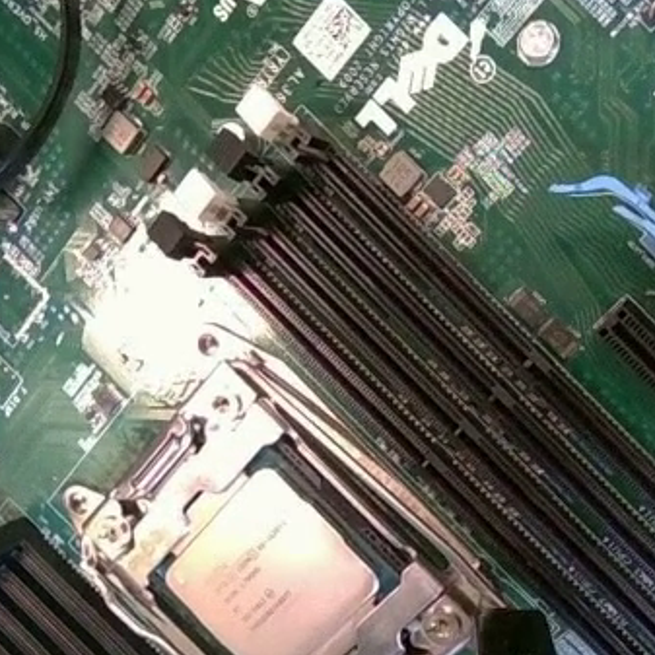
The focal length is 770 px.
Query: Gust hitting the board at x=465, y=80 on its outward-facing side: would it move left or right in the photo?
[A] left
[B] right
Result: [A]
Query: Which way should the gripper drift, right or left, to bump into the board at x=465, y=80?
[A] left
[B] right
Result: [B]
